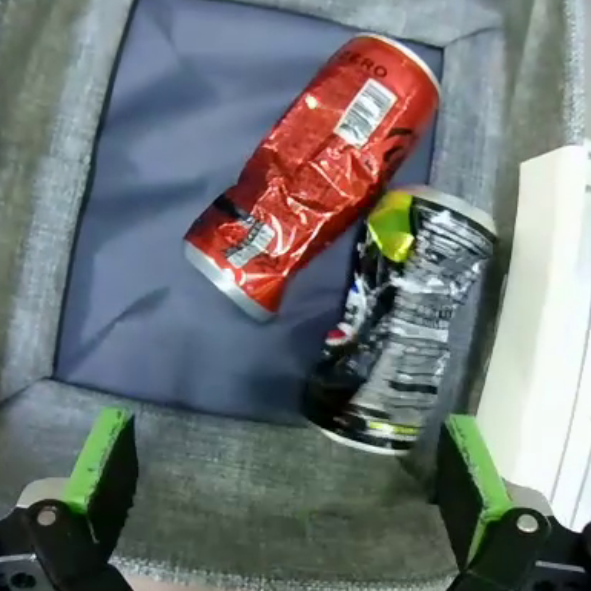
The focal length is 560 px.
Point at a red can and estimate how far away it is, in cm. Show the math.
Location: (315, 149)
Opposite edges: (269, 133), (365, 212)
Size in pixels = sqrt((365 - 269)**2 + (212 - 133)**2) = 124 px
Real size ~ 5.1 cm
Distance from the camera = focal length * real size / size in pixels = 560 * 5.1 / 124 = 23.0 cm
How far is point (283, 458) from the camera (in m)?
0.247
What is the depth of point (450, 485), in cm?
12.3
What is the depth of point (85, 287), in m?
0.258
